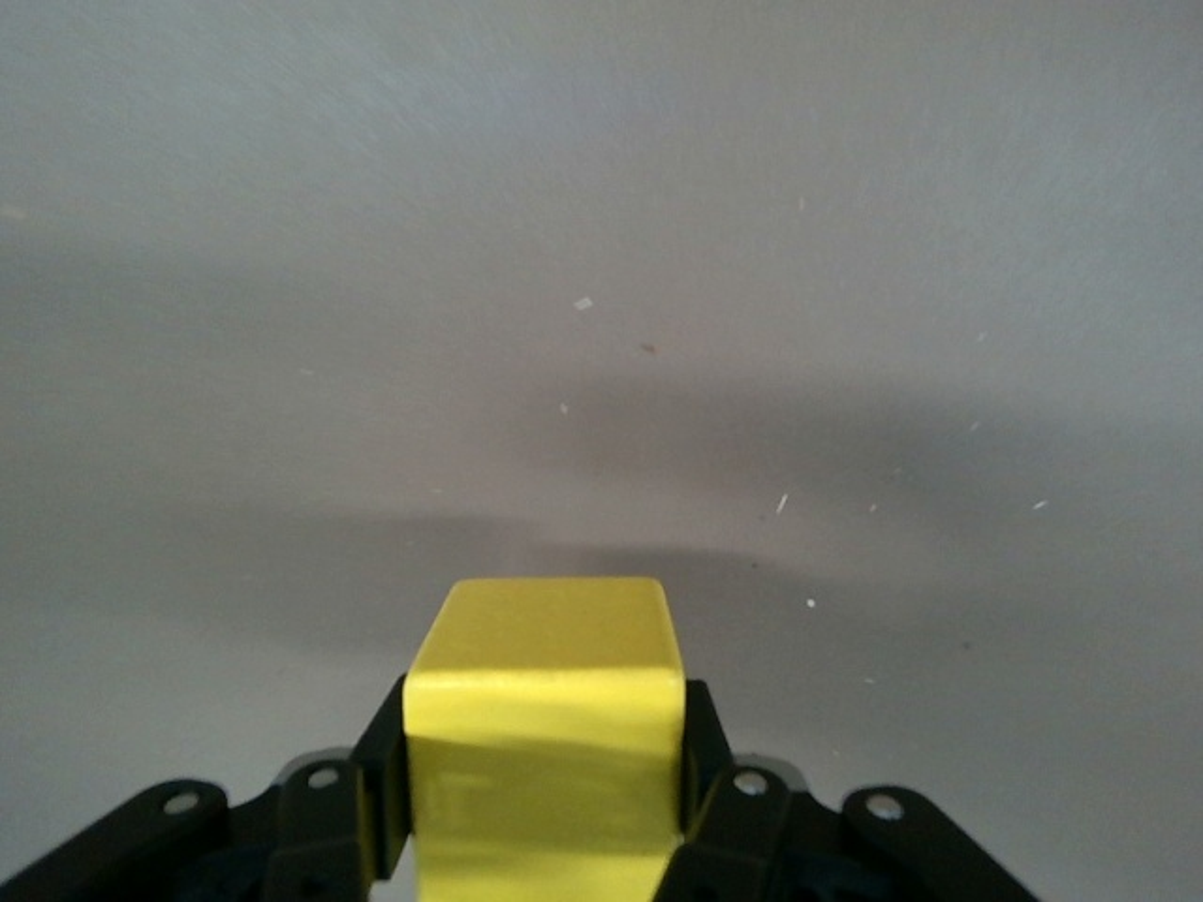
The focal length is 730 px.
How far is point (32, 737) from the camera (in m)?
0.253
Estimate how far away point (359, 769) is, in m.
0.119
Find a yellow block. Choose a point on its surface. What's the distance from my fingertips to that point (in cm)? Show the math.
Where the fingertips would meet: at (558, 718), depth ~ 16.4 cm
Yellow block: at (546, 684), depth ~ 12.8 cm
Forward = object depth - fingertip depth = 12.8 - 16.4 = -3.6 cm
Right of the fingertips ~ 0.0 cm
Down from the fingertips ~ -1.9 cm
Straight-line distance = sqrt(forward**2 + right**2 + down**2) = sqrt((-3.6)**2 + 0.0**2 + (-1.9)**2) = 4.1 cm
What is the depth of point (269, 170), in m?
0.202
